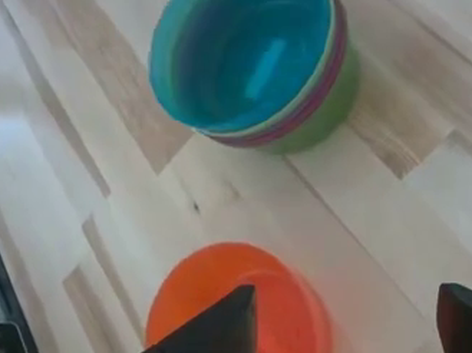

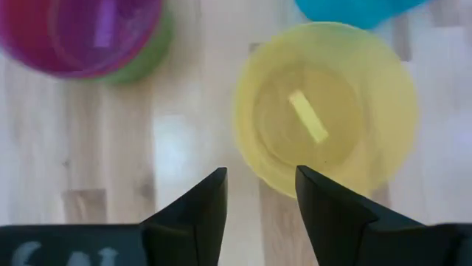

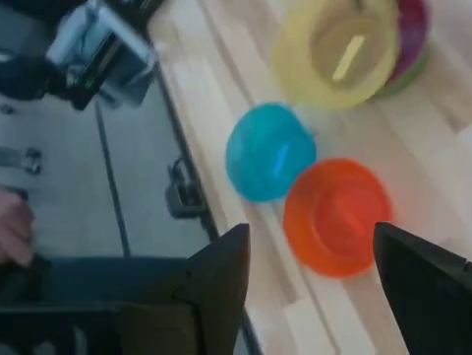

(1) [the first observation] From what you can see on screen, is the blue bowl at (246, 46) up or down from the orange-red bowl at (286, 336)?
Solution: Up.
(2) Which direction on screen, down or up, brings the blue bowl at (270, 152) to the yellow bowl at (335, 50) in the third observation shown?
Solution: Up.
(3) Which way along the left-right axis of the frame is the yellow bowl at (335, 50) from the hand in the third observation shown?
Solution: Right.
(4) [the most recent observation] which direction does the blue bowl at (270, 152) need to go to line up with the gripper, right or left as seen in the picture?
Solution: Right.
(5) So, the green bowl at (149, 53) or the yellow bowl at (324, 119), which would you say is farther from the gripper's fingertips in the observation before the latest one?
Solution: The green bowl.
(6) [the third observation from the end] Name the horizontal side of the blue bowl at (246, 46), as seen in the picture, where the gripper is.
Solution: Right.
